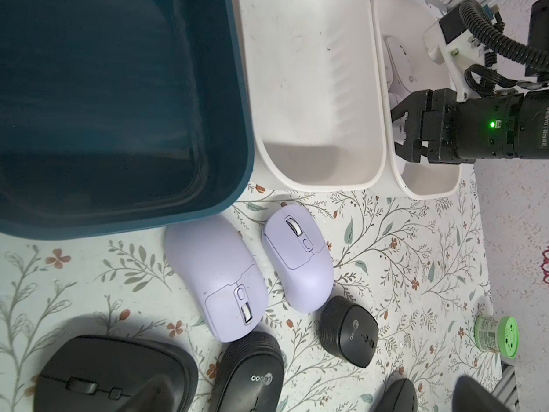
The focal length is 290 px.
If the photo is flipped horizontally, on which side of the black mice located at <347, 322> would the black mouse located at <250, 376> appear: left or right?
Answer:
right
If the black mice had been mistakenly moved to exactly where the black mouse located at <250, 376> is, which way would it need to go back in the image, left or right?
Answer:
right
